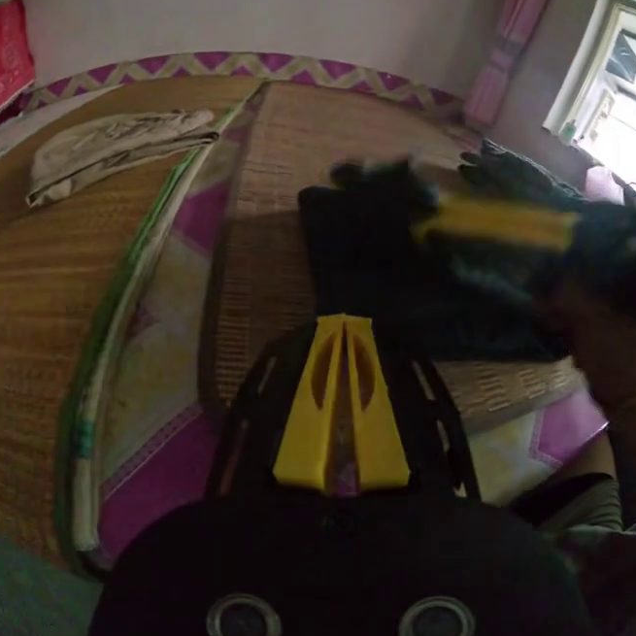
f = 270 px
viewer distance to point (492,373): 27.8 cm
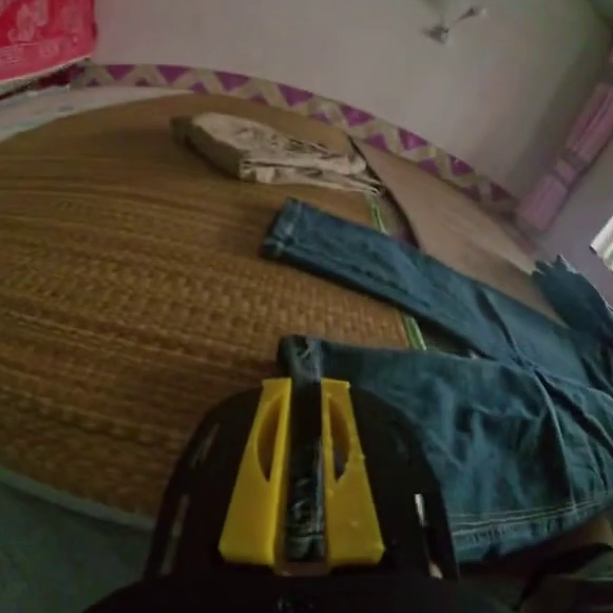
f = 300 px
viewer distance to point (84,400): 15.3 cm
